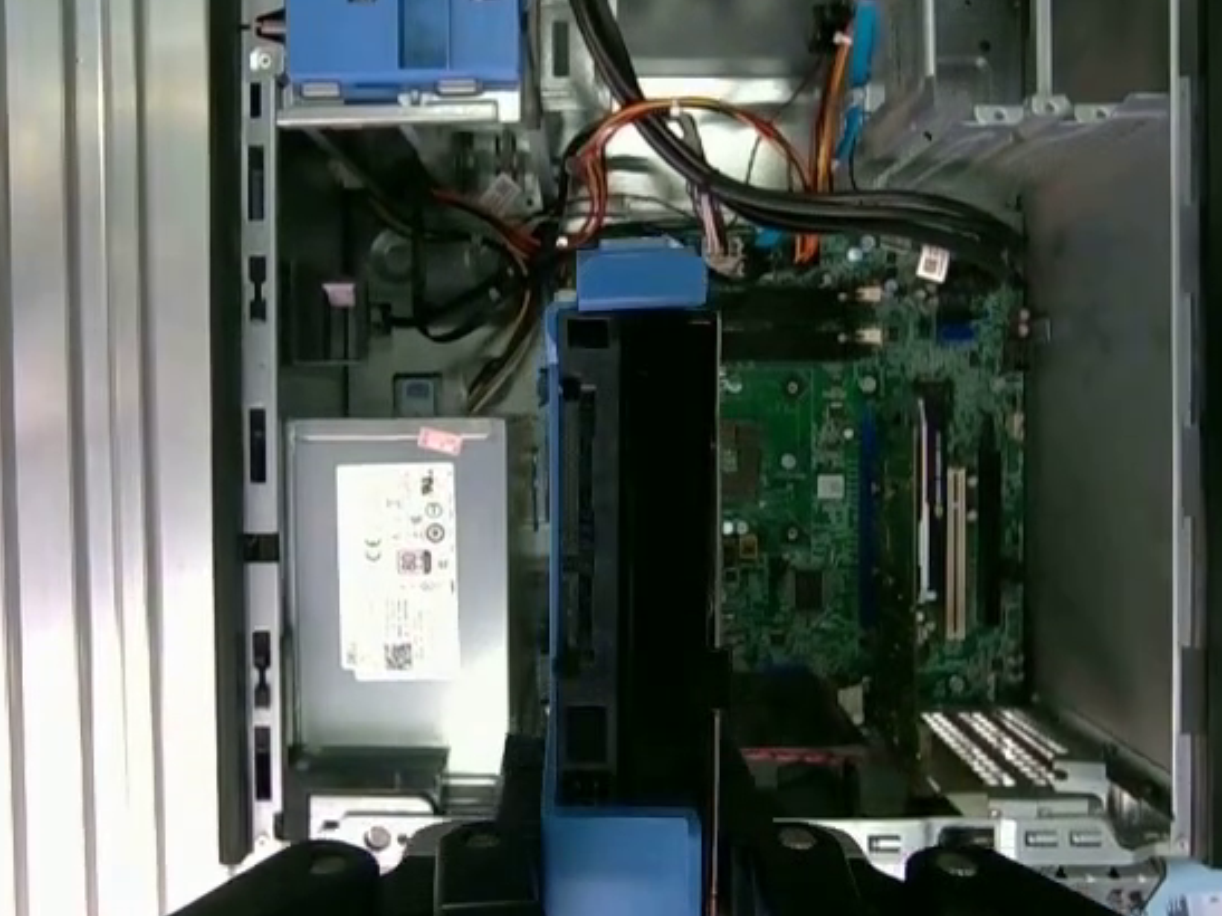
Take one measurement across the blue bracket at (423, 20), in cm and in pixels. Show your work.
Actual span ≈ 8.1 cm
Edges: (286, 23), (520, 18)
Span in the image = √((520 − 286)² + (23 − 18)²) = 234 px
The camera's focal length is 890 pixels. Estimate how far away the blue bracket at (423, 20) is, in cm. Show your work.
Depth = focal length × actual span ÷ span in the image = 890 × 8.1 ÷ 234 = 30.8 cm
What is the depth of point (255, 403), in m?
0.307
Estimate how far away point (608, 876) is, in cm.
12.1
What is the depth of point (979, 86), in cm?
46.3
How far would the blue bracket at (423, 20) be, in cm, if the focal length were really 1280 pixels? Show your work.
Depth = focal length × actual span ÷ span in the image = 1280 × 8.1 ÷ 234 = 44.3 cm
